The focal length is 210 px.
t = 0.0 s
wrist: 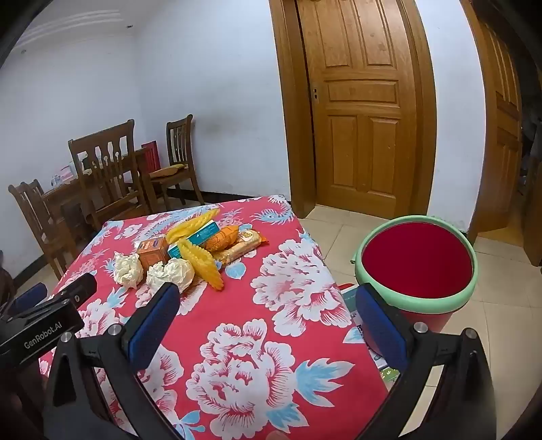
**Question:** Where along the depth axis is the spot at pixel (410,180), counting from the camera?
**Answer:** about 47.0 in

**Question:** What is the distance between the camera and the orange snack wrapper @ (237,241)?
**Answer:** about 13.1 in

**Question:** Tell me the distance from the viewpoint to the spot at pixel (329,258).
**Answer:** about 45.4 in

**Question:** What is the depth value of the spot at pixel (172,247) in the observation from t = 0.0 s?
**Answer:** about 11.8 in

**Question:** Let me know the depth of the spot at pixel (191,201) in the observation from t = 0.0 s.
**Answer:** about 85.2 in

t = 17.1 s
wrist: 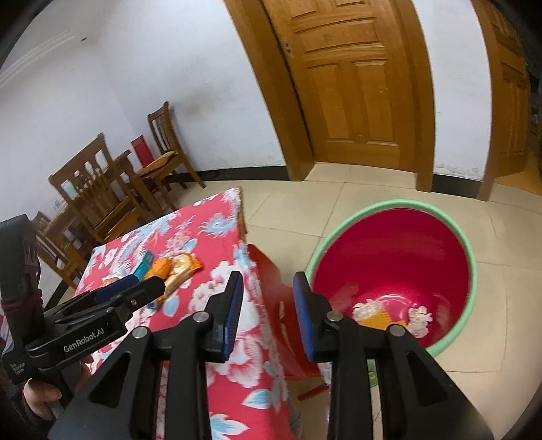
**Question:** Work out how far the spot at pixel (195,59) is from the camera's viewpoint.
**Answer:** about 42.6 in

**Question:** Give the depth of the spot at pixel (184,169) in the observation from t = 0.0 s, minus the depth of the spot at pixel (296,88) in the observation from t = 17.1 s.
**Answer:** 23.4 in

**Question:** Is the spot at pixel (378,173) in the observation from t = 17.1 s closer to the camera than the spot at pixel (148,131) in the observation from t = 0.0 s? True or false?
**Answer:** true

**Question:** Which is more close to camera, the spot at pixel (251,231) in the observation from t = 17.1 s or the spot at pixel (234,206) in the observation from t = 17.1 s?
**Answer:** the spot at pixel (234,206) in the observation from t = 17.1 s

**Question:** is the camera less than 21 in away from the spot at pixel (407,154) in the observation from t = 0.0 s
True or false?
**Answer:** false

